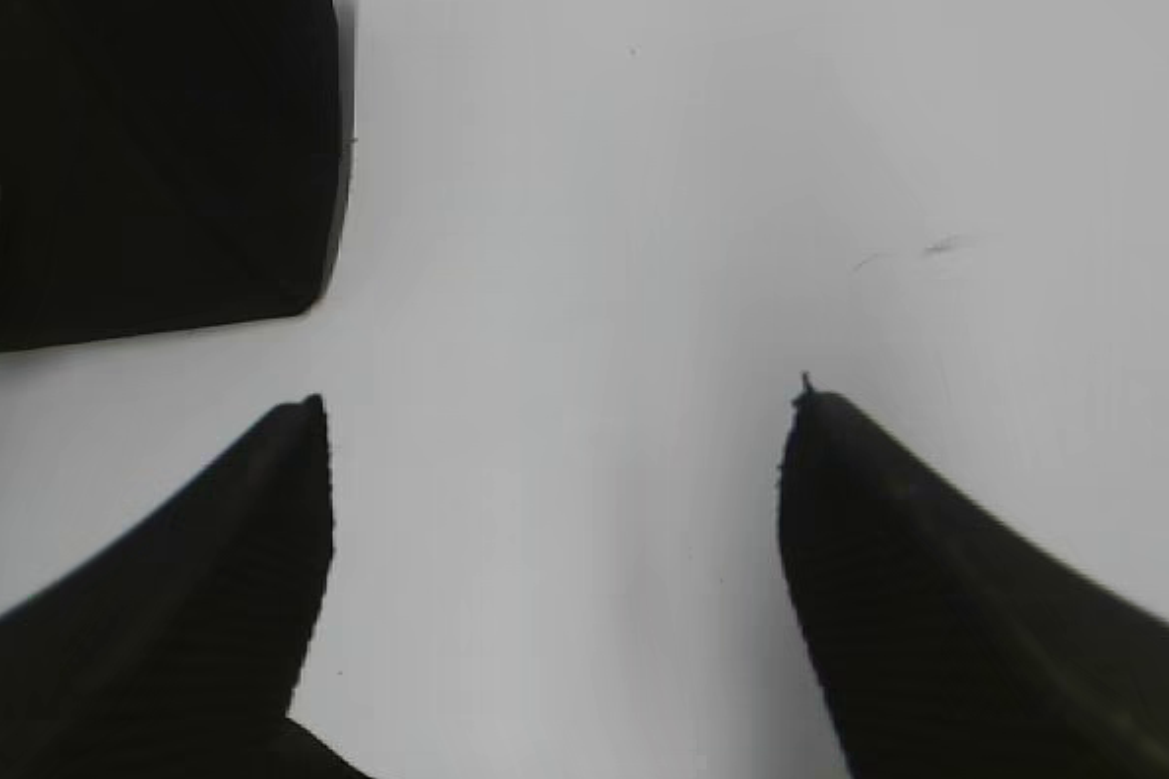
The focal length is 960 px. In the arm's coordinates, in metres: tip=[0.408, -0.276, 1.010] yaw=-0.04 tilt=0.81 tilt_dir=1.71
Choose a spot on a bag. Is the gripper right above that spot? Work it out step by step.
Bag: at (152, 115)
Where the gripper would land: (665, 585)
Error right in the picture: about -0.140 m
Error up in the picture: about 0.131 m
Picture right, in the arm's axes = (cos(yaw), sin(yaw)) = (cos(-0.04), sin(-0.04)) = (0.999, -0.040)
Picture up, in the arm's axes = (-sin(yaw), cos(yaw)) = (0.040, 0.999)
Move = error right * picture right + error up * picture up = -0.140 * (0.999, -0.040) + 0.131 * (0.040, 0.999) = (-0.135, 0.136) m
New position = tip + move = (0.408, -0.276) + (-0.135, 0.136) = (0.273, -0.140) m
Distance to move = sqrt((-0.135)^2 + 0.136^2) = 0.192 m
Lined up (within 0.02 m)? 0.192 >= 0.02, so no
